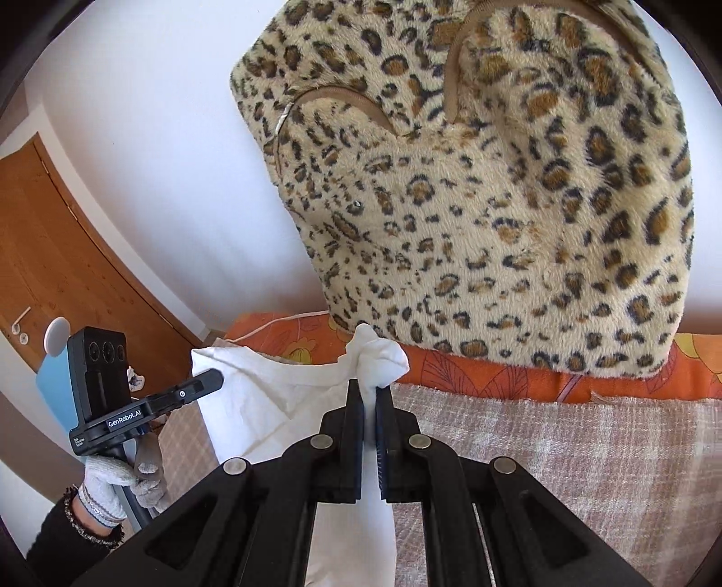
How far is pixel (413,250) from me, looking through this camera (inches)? roughly 8.6 in
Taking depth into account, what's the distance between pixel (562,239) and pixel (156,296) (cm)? roughly 178.4 cm
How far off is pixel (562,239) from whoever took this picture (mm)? roughly 138 mm
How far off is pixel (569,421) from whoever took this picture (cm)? roughly 14.7 cm
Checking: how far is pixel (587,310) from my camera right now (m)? roughly 0.140 m
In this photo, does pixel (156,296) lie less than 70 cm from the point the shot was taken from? no
